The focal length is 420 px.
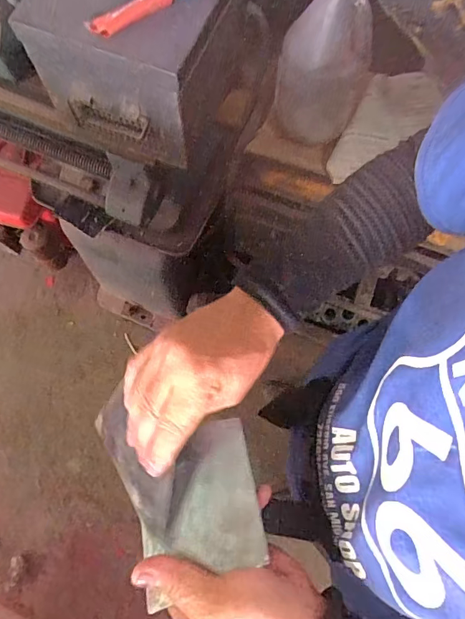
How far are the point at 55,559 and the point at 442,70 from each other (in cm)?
153.4

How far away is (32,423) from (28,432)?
0.028 m

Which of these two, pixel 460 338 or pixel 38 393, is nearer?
pixel 460 338

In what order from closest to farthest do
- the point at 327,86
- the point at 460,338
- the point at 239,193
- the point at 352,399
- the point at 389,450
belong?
the point at 460,338
the point at 389,450
the point at 352,399
the point at 327,86
the point at 239,193

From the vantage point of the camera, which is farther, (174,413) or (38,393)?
(38,393)

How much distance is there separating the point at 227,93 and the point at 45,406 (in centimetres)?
104.9

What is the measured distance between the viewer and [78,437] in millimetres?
1342

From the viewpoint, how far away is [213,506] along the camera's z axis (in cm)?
31.8

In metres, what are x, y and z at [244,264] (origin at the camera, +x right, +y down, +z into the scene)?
(0.031, -0.121, 1.122)

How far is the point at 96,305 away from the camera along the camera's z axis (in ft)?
4.389

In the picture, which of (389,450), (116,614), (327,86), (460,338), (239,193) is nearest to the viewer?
(460,338)

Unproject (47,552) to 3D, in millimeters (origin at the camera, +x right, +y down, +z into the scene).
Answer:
(-523, 689, 1247)

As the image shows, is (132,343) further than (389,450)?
Yes

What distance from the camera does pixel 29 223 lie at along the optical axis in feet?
3.875

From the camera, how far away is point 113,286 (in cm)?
130.1

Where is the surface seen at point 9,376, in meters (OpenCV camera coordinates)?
(-0.696, 0.207, 1.357)

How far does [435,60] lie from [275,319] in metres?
0.699

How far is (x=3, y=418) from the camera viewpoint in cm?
132.8

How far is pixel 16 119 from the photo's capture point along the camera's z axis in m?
0.826

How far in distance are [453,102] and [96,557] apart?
142.1 centimetres

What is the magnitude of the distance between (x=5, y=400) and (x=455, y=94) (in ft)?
4.642

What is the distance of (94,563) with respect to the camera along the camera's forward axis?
49.98 inches

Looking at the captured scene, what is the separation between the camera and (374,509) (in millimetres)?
271
